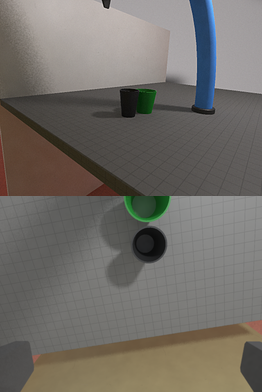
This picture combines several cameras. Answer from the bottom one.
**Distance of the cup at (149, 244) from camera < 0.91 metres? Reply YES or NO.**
YES

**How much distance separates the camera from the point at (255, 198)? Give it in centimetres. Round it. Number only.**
38

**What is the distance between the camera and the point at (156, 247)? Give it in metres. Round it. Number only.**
0.38

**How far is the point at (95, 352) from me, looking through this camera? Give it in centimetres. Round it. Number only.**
77

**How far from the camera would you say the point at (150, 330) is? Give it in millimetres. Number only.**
480

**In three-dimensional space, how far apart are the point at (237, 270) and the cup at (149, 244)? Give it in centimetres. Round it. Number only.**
23

